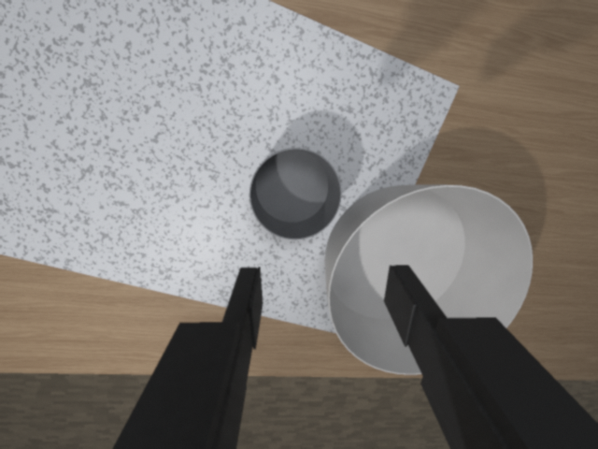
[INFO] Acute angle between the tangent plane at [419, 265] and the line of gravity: 90 degrees
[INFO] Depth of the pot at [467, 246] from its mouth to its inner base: 8.4 cm
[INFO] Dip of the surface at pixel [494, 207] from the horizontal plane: 83 degrees
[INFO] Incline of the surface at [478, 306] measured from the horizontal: 82 degrees
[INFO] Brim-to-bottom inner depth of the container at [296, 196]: 5.7 cm
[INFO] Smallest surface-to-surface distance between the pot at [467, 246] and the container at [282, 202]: 1.7 cm
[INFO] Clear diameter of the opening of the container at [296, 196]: 8.9 cm
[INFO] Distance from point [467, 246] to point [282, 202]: 25.4 cm
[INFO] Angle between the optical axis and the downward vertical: 17 degrees
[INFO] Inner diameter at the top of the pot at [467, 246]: 21.5 cm
